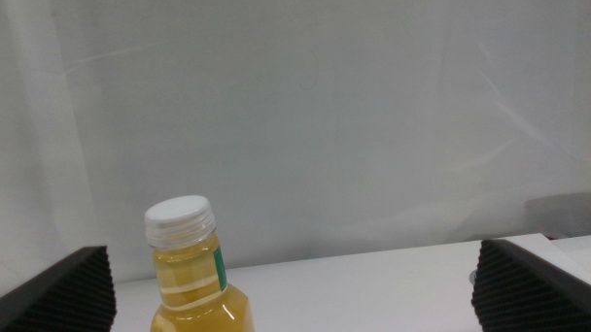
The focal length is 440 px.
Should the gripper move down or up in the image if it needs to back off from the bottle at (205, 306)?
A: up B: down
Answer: A: up
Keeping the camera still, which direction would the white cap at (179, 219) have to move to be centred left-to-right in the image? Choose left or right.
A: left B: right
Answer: B: right
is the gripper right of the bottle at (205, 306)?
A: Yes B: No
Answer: A: Yes
